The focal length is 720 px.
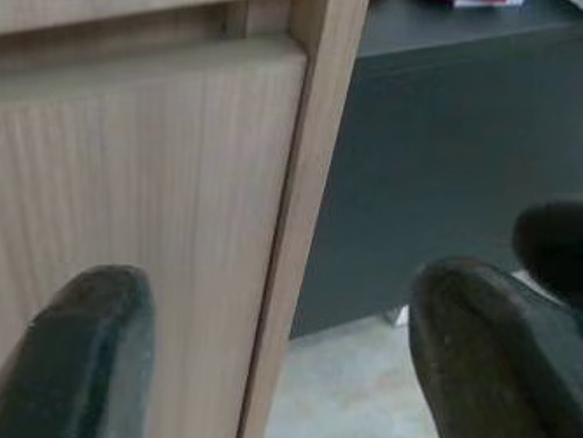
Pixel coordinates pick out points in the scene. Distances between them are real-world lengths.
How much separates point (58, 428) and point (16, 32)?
186 mm

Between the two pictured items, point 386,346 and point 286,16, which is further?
point 386,346

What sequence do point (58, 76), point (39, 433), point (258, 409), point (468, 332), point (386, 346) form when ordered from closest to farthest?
point (39, 433) → point (468, 332) → point (58, 76) → point (258, 409) → point (386, 346)

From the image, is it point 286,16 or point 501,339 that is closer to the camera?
point 501,339

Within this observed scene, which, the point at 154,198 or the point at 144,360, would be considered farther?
the point at 154,198

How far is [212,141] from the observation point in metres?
0.262

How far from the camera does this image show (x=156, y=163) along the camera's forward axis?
0.839 ft

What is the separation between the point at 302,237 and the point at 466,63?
29.1 centimetres

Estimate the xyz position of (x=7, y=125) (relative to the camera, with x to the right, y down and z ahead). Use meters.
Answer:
(-0.089, -0.030, 0.214)

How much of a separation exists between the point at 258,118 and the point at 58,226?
84mm

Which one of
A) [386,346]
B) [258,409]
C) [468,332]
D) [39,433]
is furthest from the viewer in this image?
[386,346]

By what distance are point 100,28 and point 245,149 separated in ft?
0.246

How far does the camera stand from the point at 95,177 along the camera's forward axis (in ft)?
0.808

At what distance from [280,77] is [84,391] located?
20.5cm

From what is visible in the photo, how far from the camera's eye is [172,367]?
1.177ft

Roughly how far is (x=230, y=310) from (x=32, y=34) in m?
0.175

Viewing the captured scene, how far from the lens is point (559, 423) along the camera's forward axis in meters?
0.064

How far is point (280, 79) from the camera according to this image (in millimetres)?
258

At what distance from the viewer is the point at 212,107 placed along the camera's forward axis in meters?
0.251

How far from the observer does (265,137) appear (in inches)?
10.80

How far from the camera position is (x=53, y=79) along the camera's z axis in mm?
218

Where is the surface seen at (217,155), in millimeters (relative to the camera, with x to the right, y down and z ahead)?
(-28, -25, 269)

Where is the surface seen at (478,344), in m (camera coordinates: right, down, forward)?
(0.020, 0.014, 0.079)
